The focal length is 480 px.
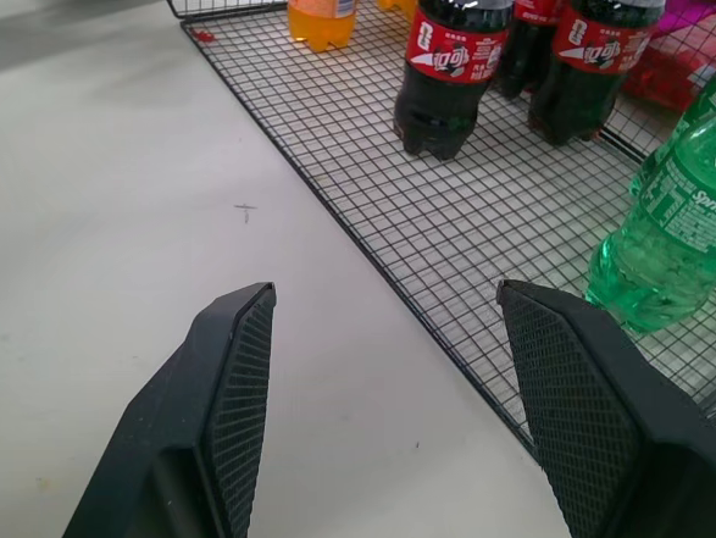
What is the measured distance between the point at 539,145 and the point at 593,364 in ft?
1.192

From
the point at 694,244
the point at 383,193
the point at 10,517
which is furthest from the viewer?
the point at 383,193

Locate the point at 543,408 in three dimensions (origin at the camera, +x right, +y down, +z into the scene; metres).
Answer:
(0.032, 0.024, 0.083)

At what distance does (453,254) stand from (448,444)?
12.2 cm

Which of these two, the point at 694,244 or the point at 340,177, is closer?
the point at 694,244

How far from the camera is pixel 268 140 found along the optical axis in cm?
34.9

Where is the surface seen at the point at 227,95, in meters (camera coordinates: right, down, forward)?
(-0.103, -0.137, 0.376)

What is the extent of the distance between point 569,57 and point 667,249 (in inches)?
6.80

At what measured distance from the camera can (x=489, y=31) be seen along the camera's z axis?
29.6 centimetres

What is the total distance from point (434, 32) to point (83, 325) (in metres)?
0.261

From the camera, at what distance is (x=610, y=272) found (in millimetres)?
270

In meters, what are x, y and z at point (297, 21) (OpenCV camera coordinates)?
(-0.053, -0.219, 0.420)

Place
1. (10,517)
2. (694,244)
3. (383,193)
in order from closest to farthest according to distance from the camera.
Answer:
(10,517), (694,244), (383,193)

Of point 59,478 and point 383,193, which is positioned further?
point 383,193

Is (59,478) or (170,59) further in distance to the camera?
(170,59)

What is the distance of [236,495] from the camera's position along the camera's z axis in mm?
70

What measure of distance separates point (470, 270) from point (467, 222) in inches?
1.67

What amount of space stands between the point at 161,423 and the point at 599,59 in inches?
14.96

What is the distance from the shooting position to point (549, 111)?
0.376 meters

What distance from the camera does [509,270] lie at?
303 millimetres

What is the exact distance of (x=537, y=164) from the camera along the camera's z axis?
0.378 m

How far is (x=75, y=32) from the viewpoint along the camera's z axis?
40.2cm

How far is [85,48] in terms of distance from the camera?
0.389 meters
